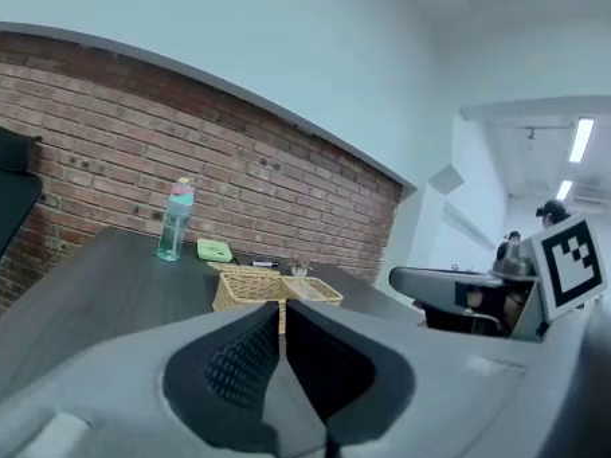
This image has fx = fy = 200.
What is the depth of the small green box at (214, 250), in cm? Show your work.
True span ≈ 13.1 cm
Endpoints: (198, 249), (231, 252)
Apparent span = √((231 − 198)² + (252 − 249)²) = 33 px
Distance from the camera = focal length × true span / apparent span = 200 × 13.1 / 33 = 79.4 cm
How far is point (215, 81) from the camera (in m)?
0.706
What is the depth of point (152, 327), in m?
0.301
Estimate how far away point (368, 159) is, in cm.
111.5
